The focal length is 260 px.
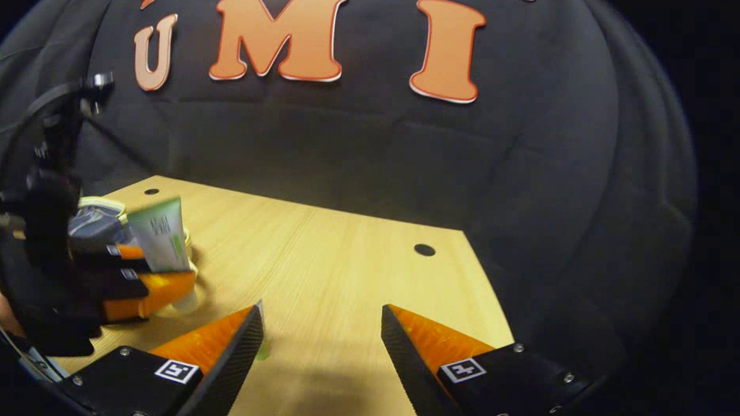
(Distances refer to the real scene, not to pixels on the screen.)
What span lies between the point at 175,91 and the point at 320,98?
0.466m

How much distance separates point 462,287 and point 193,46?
0.957 metres

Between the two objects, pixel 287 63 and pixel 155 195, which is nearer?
pixel 287 63

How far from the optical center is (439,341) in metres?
0.107

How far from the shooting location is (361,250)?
21.19 inches

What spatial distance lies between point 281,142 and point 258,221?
0.235 metres

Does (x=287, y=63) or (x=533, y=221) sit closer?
(x=287, y=63)

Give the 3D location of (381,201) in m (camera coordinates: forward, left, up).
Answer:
(0.664, -0.032, 0.020)

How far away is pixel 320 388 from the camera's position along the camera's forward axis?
23.3 centimetres

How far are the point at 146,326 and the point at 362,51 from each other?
0.721m

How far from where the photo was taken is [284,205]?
0.671m

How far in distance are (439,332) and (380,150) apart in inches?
20.68

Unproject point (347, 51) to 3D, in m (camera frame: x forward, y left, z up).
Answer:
(0.462, 0.032, 0.393)

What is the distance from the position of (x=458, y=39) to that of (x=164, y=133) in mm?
906

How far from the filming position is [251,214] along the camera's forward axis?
0.594 meters

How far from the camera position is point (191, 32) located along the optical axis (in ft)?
1.322

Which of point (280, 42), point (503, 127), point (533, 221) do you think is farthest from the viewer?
point (533, 221)

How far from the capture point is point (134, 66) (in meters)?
0.431

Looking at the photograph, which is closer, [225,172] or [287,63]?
[287,63]

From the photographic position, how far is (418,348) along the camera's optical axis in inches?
3.99

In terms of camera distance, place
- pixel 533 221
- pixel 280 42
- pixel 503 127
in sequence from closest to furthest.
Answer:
pixel 280 42
pixel 503 127
pixel 533 221

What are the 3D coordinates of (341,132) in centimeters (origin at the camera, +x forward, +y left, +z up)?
(57.1, 6.2, 20.1)

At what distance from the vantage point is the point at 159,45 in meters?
0.401
